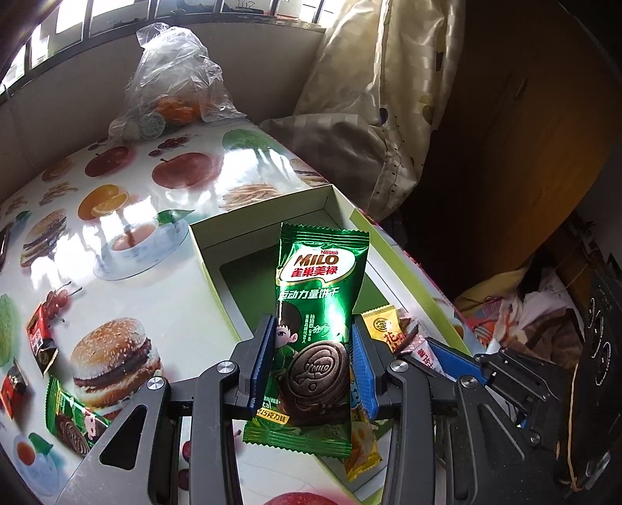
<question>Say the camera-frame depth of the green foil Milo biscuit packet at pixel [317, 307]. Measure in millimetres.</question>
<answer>Roughly 116mm.</answer>
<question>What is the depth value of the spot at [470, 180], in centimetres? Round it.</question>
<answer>Around 64cm.</answer>
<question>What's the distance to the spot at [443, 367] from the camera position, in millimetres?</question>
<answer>I'd say 136mm.</answer>
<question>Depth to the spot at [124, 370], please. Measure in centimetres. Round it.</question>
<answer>Maybe 12cm.</answer>
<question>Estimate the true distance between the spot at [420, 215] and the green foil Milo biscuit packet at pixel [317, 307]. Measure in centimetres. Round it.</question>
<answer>Best guess: 85cm.</answer>
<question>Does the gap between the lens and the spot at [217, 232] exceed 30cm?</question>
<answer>No</answer>
